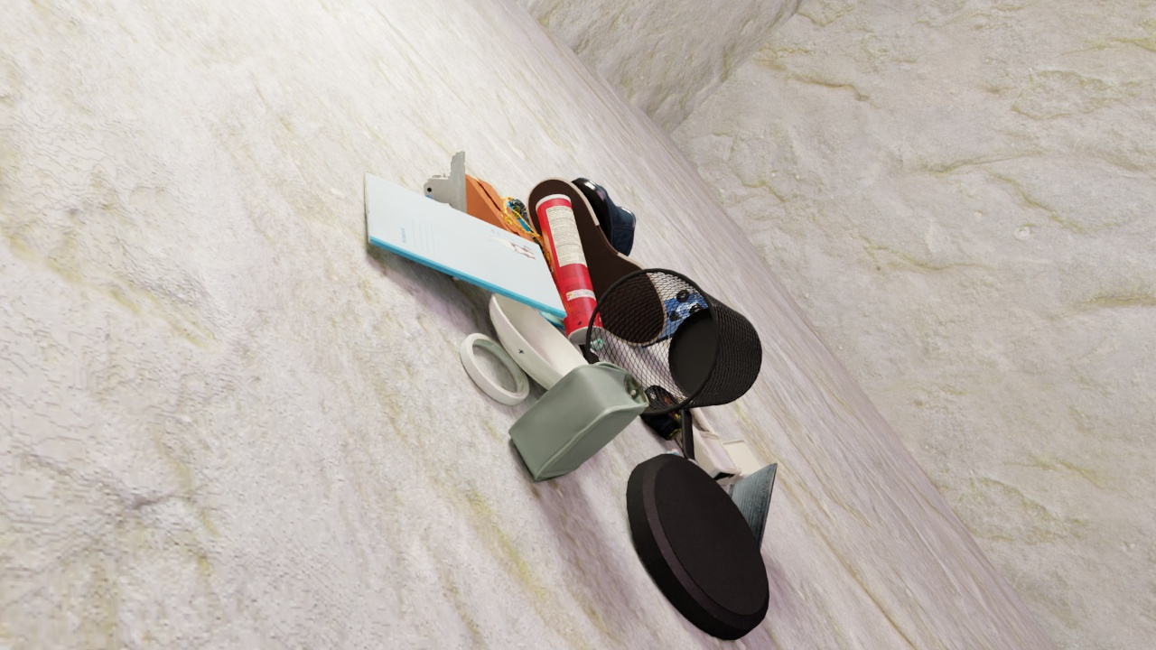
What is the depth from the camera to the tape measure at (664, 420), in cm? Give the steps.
Edges: (661, 386), (661, 438)
Actual size across the line of sight ≈ 7.3 cm
Size in the image = 438 - 386 = 52 px
Focal length ≈ 830 px
Distance from the camera = focal length · actual size / size in the image = 830 · 7.3 / 52 = 116.5 cm
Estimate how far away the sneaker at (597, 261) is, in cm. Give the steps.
Edges: (533, 187), (584, 341)
Actual size across the line of sight ≈ 24.9 cm
Size in the image = √((584 - 533)² + (341 - 187)²) = 162 px
Distance from the camera = focal length · actual size / size in the image = 830 · 24.9 / 162 = 127.6 cm
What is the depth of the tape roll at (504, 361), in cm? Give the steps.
Edges: (465, 338), (520, 402)
Actual size across the line of sight ≈ 9.4 cm
Size in the image = √((520 - 465)² + (402 - 338)²) = 84 px
Distance from the camera = focal length · actual size / size in the image = 830 · 9.4 / 84 = 92.9 cm
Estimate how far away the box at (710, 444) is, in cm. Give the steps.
Edges: (679, 417), (747, 476)
Actual size across the line of sight ≈ 13.8 cm
Size in the image = √((747 - 679)² + (476 - 417)²) = 90 px
Distance from the camera = focal length · actual size / size in the image = 830 · 13.8 / 90 = 127.3 cm
